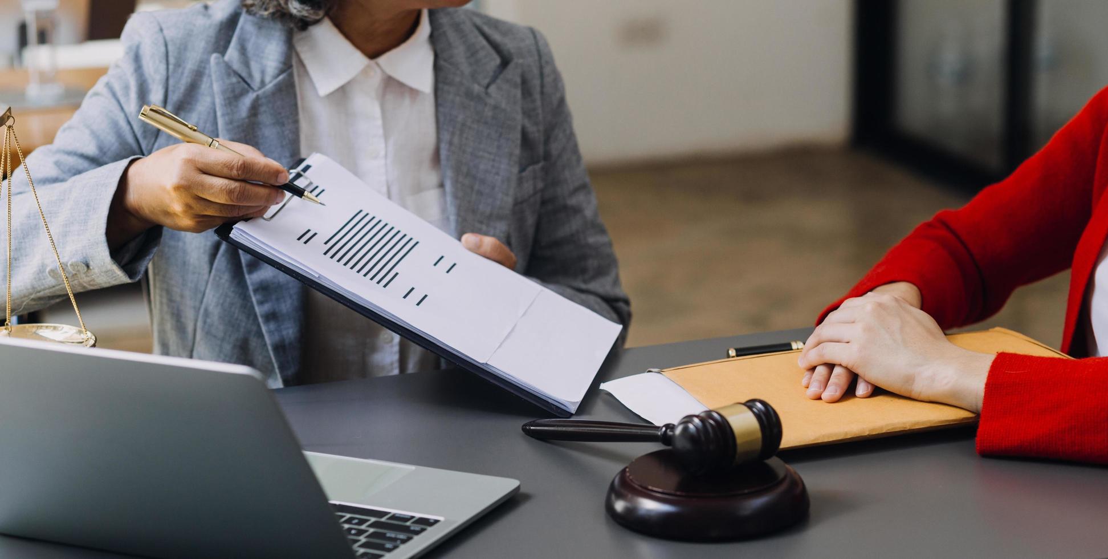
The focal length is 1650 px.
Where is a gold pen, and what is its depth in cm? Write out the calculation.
Pixel: (203, 139)
Endpoints: (143, 108), (322, 203)
Size in the image = √((322 − 143)² + (203 − 108)²) = 203 px
Physical size ≈ 14.3 cm
Depth = focal length × physical size ÷ size in the image = 1650 × 14.3 ÷ 203 = 116.2 cm
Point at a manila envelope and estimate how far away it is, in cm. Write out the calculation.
Pixel: (844, 412)
Endpoints: (665, 375), (1064, 355)
Size in the image = √((1064 − 665)² + (375 − 355)²) = 400 px
Physical size ≈ 27.4 cm
Depth = focal length × physical size ÷ size in the image = 1650 × 27.4 ÷ 400 = 113.0 cm
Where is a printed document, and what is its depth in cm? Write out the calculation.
Pixel: (434, 284)
Endpoints: (274, 207), (596, 371)
Size in the image = √((596 − 274)² + (371 − 207)²) = 361 px
Physical size ≈ 26.4 cm
Depth = focal length × physical size ÷ size in the image = 1650 × 26.4 ÷ 361 = 120.7 cm
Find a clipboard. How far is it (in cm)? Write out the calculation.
Pixel: (398, 326)
Endpoints: (215, 230), (571, 416)
Size in the image = √((571 − 215)² + (416 − 230)²) = 402 px
Physical size ≈ 28.1 cm
Depth = focal length × physical size ÷ size in the image = 1650 × 28.1 ÷ 402 = 115.3 cm
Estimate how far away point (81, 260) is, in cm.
124.0
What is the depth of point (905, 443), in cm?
108.6
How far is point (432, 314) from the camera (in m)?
1.17
